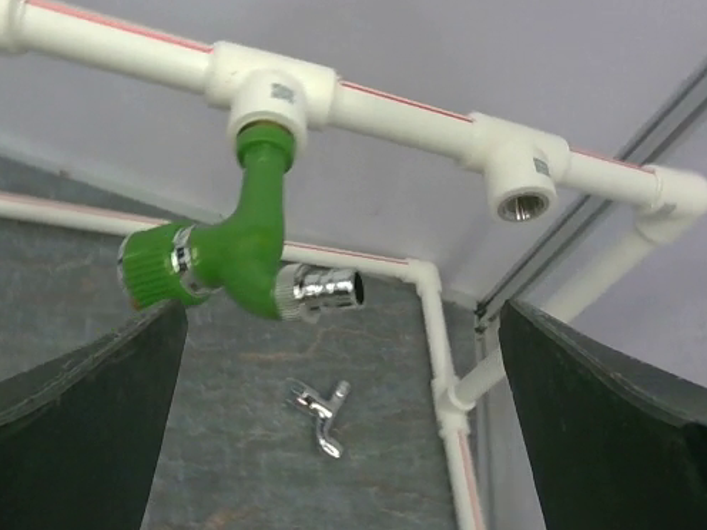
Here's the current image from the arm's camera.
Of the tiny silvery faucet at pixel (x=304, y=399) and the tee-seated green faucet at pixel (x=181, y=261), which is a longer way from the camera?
The tiny silvery faucet
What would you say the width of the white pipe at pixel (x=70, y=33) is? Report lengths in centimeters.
2.3 centimeters
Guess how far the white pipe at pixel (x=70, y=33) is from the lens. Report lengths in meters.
0.247 meters
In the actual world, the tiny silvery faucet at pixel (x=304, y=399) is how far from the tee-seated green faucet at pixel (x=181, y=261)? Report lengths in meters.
0.410 meters
